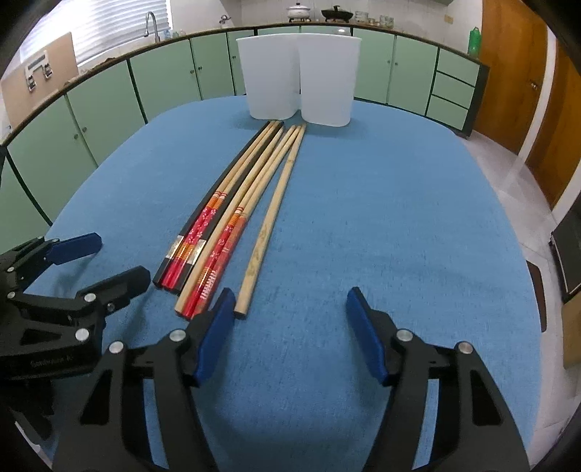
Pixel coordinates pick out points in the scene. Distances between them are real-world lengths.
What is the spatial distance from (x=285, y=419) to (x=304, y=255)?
3.93 inches

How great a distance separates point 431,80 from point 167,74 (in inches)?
76.68

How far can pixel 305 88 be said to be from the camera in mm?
225

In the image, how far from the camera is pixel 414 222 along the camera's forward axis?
157 mm

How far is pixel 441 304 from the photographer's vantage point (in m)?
0.115

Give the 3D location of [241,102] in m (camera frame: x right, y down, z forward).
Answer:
(-0.089, -0.240, 0.336)

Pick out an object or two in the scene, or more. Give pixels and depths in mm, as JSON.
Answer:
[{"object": "blue table", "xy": [399, 217], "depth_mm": 161}]

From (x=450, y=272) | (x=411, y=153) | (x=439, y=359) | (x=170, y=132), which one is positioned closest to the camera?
(x=439, y=359)

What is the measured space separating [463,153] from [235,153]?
313 millimetres

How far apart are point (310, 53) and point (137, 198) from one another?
0.245 metres

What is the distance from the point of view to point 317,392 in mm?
92

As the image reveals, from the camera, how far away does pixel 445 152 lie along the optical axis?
0.230 meters

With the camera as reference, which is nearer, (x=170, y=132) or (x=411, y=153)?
(x=411, y=153)

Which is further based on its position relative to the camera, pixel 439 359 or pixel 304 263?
pixel 304 263

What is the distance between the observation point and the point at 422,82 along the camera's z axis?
1240 millimetres

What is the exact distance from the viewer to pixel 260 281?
133 millimetres

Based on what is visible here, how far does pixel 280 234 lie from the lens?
0.154m

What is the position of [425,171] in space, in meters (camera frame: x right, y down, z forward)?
(0.143, -0.071, 0.200)
